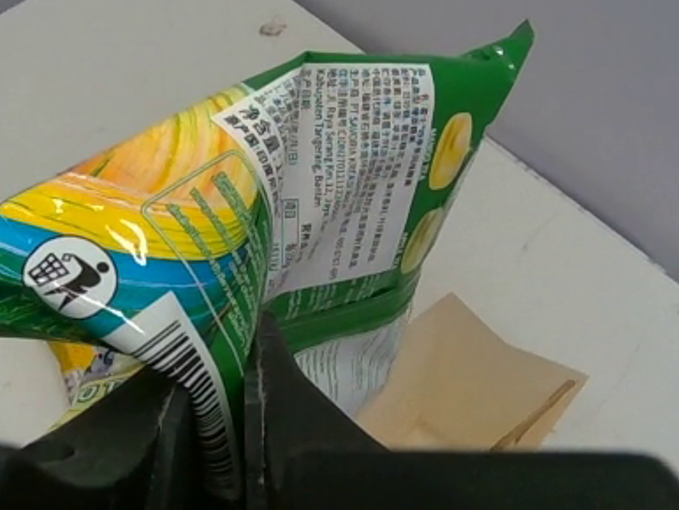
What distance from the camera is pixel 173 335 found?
0.099 meters

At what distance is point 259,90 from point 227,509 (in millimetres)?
74

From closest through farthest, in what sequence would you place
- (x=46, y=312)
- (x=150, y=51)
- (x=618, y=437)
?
1. (x=46, y=312)
2. (x=618, y=437)
3. (x=150, y=51)

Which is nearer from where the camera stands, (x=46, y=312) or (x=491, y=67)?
(x=46, y=312)

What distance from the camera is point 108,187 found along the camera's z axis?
105 millimetres

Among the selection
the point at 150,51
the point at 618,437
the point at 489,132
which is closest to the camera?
the point at 618,437

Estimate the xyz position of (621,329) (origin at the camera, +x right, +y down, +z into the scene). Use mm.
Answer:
(231, 62, 596)

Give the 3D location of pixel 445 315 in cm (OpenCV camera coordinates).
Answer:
(6.0, 3.5, 40.4)

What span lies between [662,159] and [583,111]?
2.86 inches

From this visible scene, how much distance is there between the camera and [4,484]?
38mm

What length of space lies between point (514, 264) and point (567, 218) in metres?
0.073

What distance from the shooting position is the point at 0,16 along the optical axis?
0.817m

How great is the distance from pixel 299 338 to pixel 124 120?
62.7 centimetres

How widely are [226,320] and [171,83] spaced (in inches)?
27.38

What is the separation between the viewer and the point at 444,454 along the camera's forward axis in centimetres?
3.4

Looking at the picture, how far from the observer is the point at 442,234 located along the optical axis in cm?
64.5

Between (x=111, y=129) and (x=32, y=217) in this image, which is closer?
(x=32, y=217)

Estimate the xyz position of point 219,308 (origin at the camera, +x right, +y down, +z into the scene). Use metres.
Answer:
(-0.019, 0.008, 0.106)

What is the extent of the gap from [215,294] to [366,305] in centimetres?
7.1

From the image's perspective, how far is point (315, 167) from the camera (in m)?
0.138

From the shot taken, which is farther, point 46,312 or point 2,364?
point 2,364

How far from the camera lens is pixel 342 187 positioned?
0.144 meters

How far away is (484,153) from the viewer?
69.5cm
